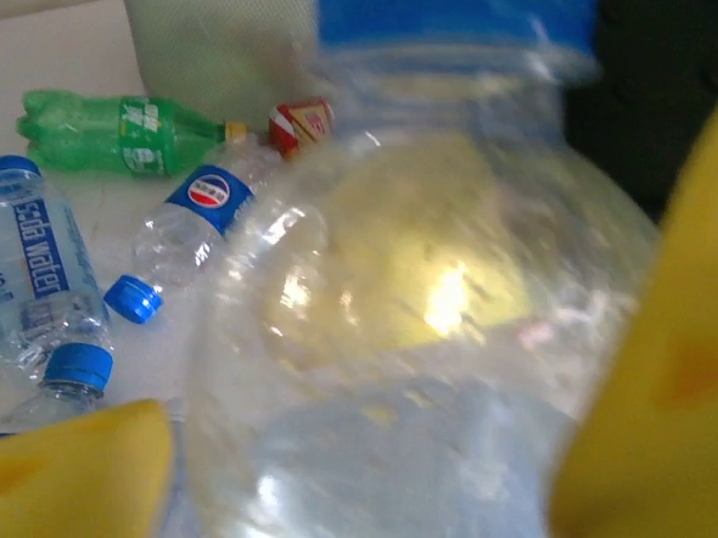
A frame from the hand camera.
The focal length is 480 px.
Operator: Between the green bottle at (153,136) and the blue label at (213,194), which sits closer to the robot's fingertips?
Robot: the blue label
Operator: Along the gripper's pointing axis, does a displacement of 0.33 m bring the fingertips beyond the plane level with the small bottle at (178,239)? Answer yes or no.
Robot: yes
Operator: In the image, should the green bottle at (153,136) move up or down to reach the small bottle at (178,239)?
Robot: down
Operator: Determine whether the small bottle at (178,239) lies to the right or left of the gripper in image coordinates.
Robot: left
